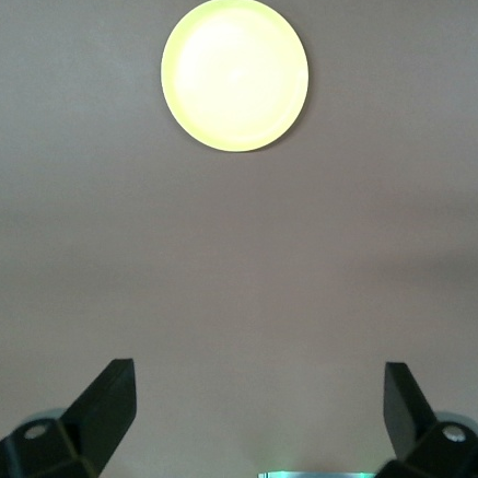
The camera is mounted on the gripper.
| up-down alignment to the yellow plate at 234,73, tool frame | up by 0.20 meters |
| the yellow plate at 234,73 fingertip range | 0.45 meters |
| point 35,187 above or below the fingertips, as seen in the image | above |
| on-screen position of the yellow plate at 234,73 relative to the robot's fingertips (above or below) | above |
